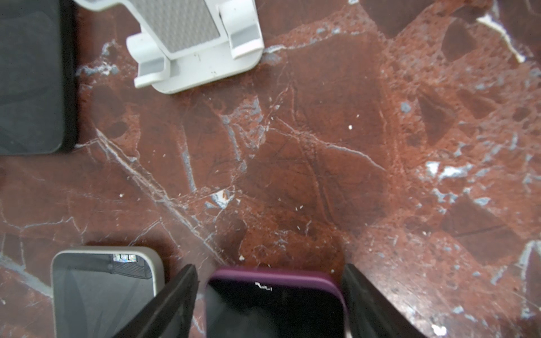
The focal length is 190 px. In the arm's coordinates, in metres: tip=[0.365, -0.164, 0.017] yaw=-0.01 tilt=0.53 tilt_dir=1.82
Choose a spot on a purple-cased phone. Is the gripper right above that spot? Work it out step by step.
Purple-cased phone: at (275, 304)
Spot straight below the gripper: (268, 278)
Error right in the picture ≈ 0.003 m
Error up in the picture ≈ -0.011 m
Picture right, in the arm's axes = (cos(yaw), sin(yaw)) = (cos(-0.01), sin(-0.01)) = (1.000, -0.010)
Picture up, in the arm's axes = (-sin(yaw), cos(yaw)) = (0.010, 1.000)
Move = error right * picture right + error up * picture up = 0.003 * (1.000, -0.010) + (-0.011) * (0.010, 1.000) = (0.003, -0.011) m
New position = tip + move = (0.365, -0.164) + (0.003, -0.011) = (0.368, -0.175) m
Distance to move = sqrt(0.003^2 + (-0.011)^2) = 0.011 m
Lined up (within 0.02 m)? 0.011 < 0.02, so yes
